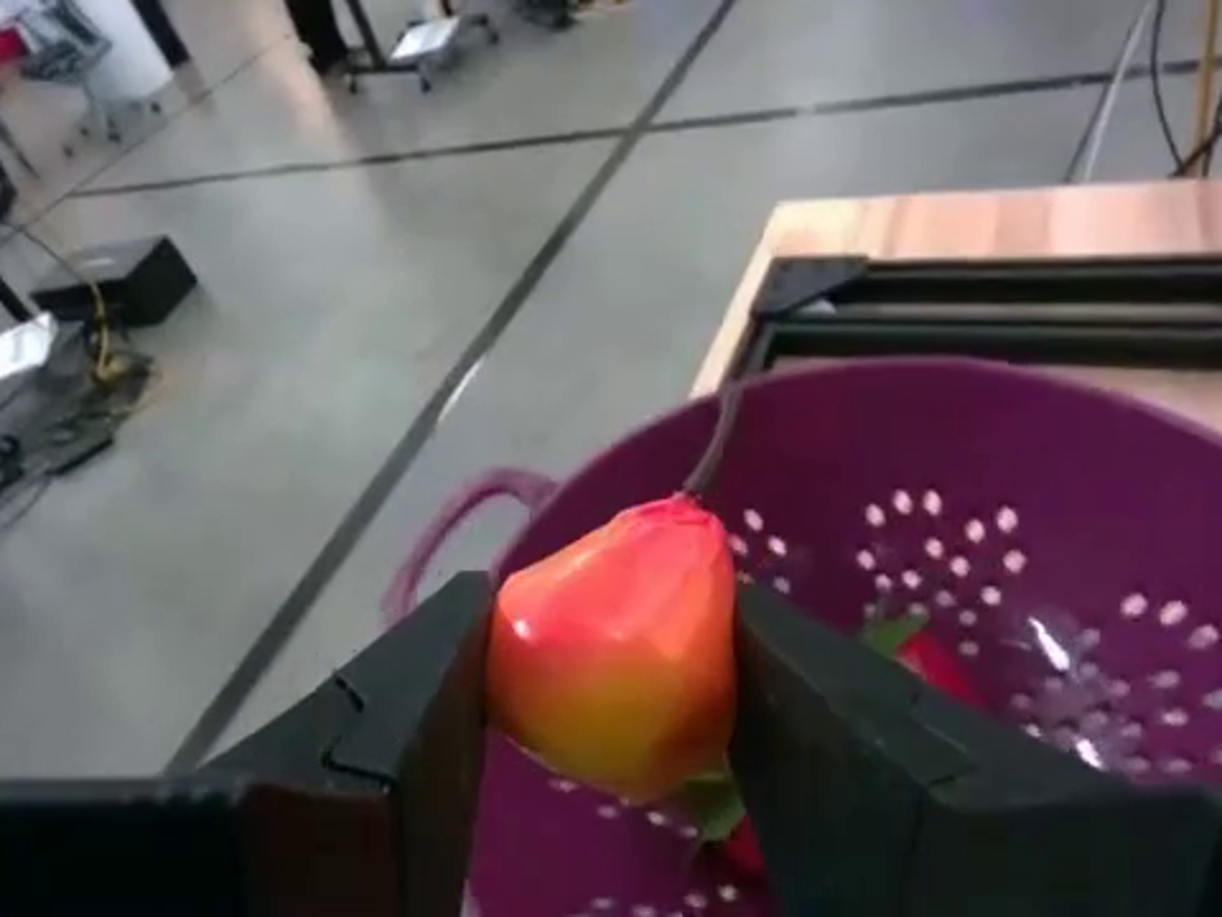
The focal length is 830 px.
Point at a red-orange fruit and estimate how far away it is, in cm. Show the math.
Location: (617, 643)
Endpoints: (611, 520), (611, 790)
Apparent size = 790 - 520 = 270 px
True size: about 3.1 cm
Depth = focal length * true size / apparent size = 830 * 3.1 / 270 = 9.5 cm
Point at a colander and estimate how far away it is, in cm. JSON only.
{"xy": [1131, 482], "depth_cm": 15.2}
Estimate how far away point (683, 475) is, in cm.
19.6
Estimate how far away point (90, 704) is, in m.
1.712
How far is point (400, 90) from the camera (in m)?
3.875
